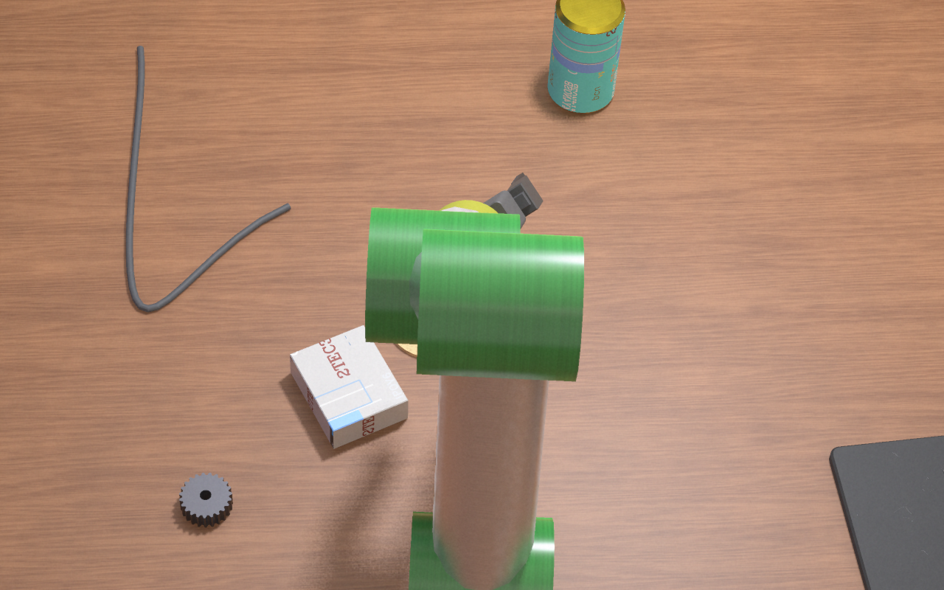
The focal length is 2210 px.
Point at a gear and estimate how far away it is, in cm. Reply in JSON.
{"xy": [206, 500], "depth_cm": 187.1}
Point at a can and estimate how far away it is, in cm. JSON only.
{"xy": [585, 53], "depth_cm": 208.5}
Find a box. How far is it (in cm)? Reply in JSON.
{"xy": [349, 386], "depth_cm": 192.7}
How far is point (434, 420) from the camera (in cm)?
194.6
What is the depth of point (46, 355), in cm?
197.1
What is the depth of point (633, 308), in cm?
202.5
